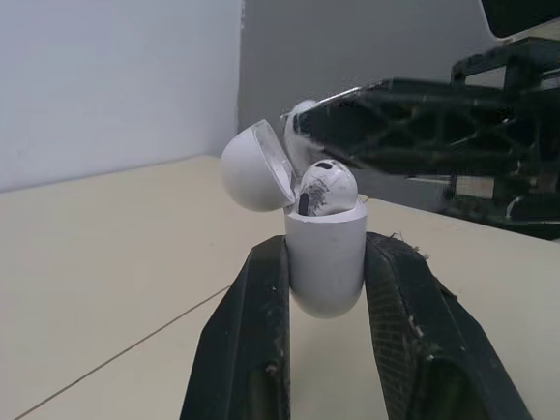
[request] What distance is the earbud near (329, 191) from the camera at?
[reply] 9 cm.
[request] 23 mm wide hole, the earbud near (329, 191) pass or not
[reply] Yes.
